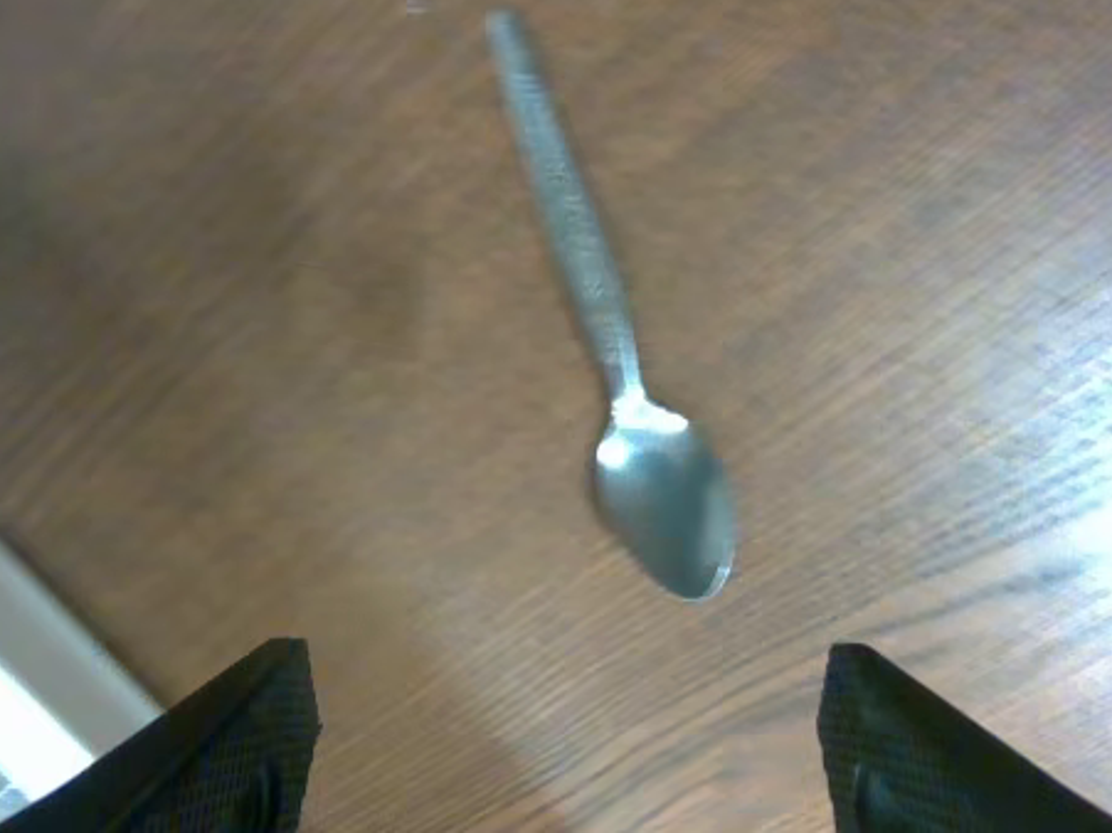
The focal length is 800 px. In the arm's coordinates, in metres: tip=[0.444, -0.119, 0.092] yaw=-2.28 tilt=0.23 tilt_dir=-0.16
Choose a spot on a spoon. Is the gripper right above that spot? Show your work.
Spoon: at (666, 503)
Spot straight below the gripper: (610, 439)
Gap right in the picture ≈ 0.014 m
Gap up in the picture ≈ -0.016 m
Picture right, in the arm's axes = (cos(yaw), sin(yaw)) = (cos(-2.28), sin(-2.28)) = (-0.651, -0.759)
Picture up, in the arm's axes = (-sin(yaw), cos(yaw)) = (0.759, -0.651)
Move = gap right · picture right + gap up · picture up = 0.014 · (-0.651, -0.759) + (-0.016) · (0.759, -0.651) = (-0.021, 0.000) m
New position = tip + move = (0.444, -0.119) + (-0.021, 0.000) = (0.423, -0.119) m
Distance to move = √((-0.021)² + 0.000²) = 0.021 m
Lined up (within 0.02 m)? 0.021 ≥ 0.02, so no
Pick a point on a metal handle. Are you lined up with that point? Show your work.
Metal handle: at (578, 242)
Spot straight below the gripper: (610, 439)
Gap right in the picture ≈ -0.008 m
Gap up in the picture ≈ 0.046 m
Picture right, in the arm's axes = (cos(yaw), sin(yaw)) = (cos(-2.28), sin(-2.28)) = (-0.651, -0.759)
Picture up, in the arm's axes = (-sin(yaw), cos(yaw)) = (0.759, -0.651)
Move = gap right · picture right + gap up · picture up = -0.008 · (-0.651, -0.759) + 0.046 · (0.759, -0.651) = (0.040, -0.024) m
New position = tip + move = (0.444, -0.119) + (0.040, -0.024) = (0.484, -0.143) m
Distance to move = √(0.040² + (-0.024)²) = 0.047 m
Lined up (within 0.02 m)? 0.047 ≥ 0.02, so no
